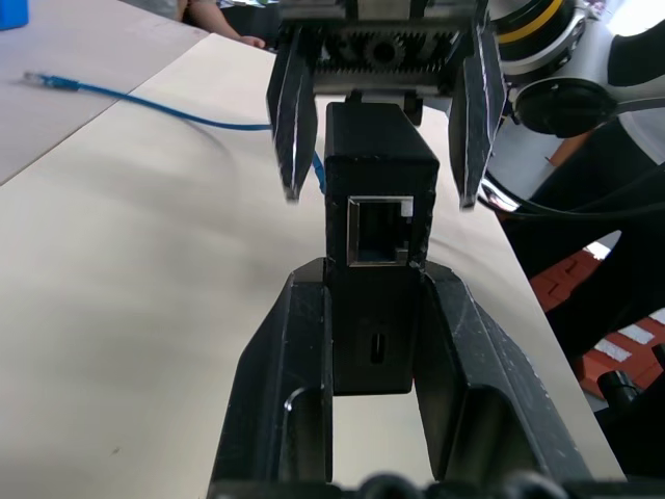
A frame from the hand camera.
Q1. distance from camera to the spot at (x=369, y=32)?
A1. 14.2 cm.

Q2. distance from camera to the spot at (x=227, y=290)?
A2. 23.7 cm.

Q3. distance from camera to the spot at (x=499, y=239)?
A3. 39.2 cm.

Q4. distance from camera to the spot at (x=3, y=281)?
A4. 19.7 cm.

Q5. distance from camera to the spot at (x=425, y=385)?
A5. 8.0 cm.

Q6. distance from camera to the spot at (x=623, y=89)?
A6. 27.1 cm.

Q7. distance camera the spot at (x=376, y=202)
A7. 7.9 cm.

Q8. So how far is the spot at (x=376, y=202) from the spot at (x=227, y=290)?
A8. 17.5 cm.

